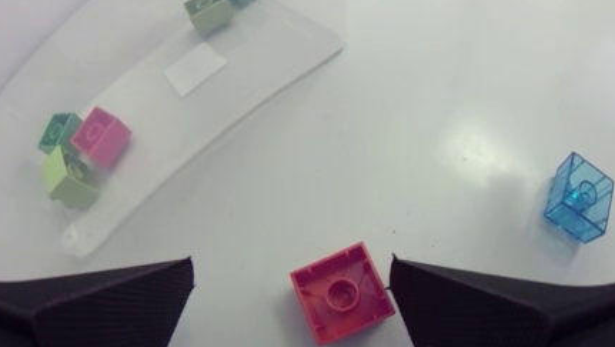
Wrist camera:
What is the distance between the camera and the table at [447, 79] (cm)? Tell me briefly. The camera sees the table at [447, 79] at a depth of 17.7 cm.
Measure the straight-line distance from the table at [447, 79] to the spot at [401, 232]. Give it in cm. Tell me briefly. Straight-line distance, the table at [447, 79] to the spot at [401, 232]: 9.9 cm.
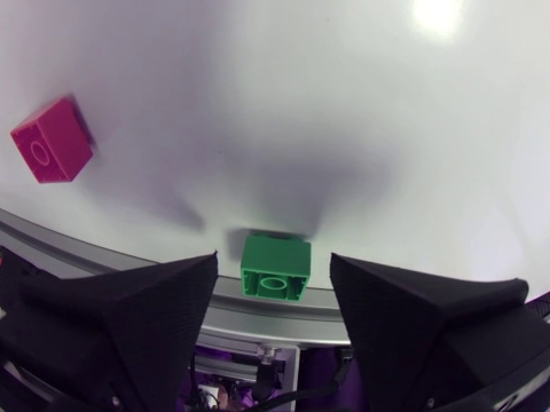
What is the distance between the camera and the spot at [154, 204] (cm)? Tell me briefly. The camera sees the spot at [154, 204] at a depth of 12.6 cm.
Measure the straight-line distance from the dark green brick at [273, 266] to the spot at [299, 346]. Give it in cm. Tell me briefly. Straight-line distance, the dark green brick at [273, 266] to the spot at [299, 346]: 7.7 cm.
